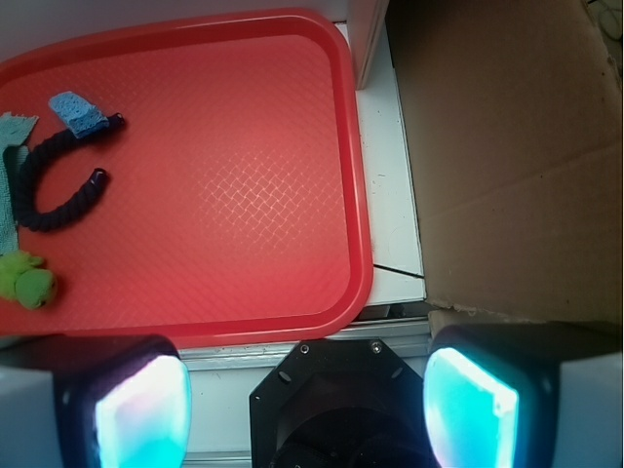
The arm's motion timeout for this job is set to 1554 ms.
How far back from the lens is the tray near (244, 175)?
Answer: roughly 29.0 cm
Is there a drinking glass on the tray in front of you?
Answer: No, there isn't.
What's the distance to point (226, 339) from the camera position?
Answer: roughly 26.9 cm
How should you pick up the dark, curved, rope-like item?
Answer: Grip it gently around its middle.
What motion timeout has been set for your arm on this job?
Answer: The motion timeout is 1554 ms.
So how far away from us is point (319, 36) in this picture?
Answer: roughly 29.7 cm
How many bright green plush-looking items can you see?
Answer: There is one bright green plush-looking item.
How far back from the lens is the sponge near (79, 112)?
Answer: roughly 25.5 cm
